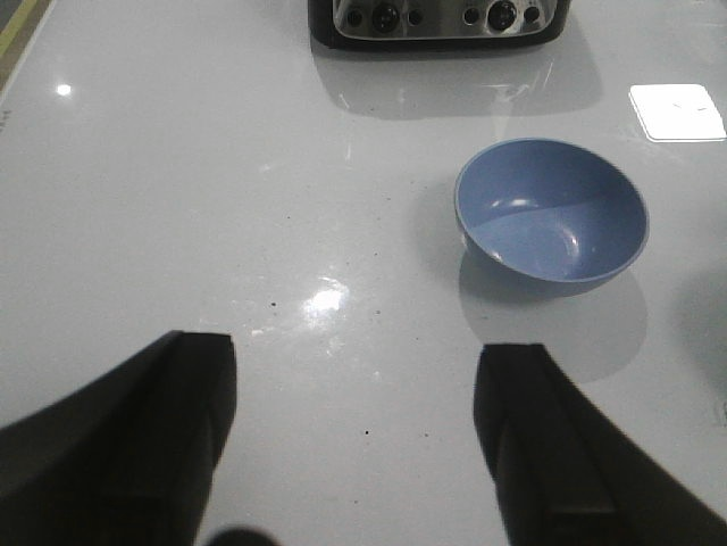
What distance separates the point at (208,371) from the point at (593,145), in m?
Answer:
Close to 0.493m.
Which sits further from the lens, the point at (16,113) or the point at (527,337)?
Answer:
The point at (16,113), it's more distant.
So how far away from us is the point at (593,145) in this picture, in m?
Answer:
About 0.515m from the camera.
Measured from the camera, is the point at (436,471) farther than the point at (208,371)?
Answer:
yep
